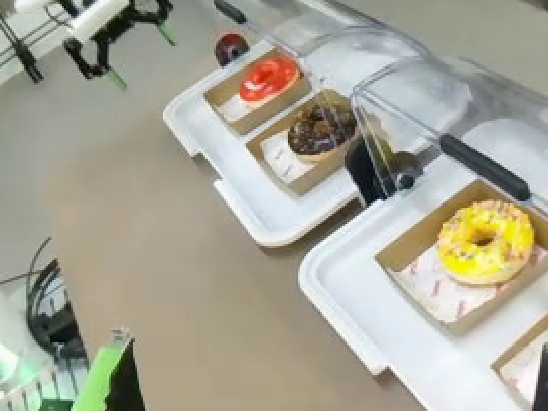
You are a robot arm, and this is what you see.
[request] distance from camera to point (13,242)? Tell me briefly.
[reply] In this image, the depth of point (13,242) is roughly 111.8 in.
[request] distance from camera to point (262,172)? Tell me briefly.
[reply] In this image, the depth of point (262,172) is roughly 36.9 in.
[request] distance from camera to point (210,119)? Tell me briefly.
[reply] In this image, the depth of point (210,119) is roughly 42.9 in.
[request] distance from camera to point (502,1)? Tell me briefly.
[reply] In this image, the depth of point (502,1) is roughly 103.5 in.
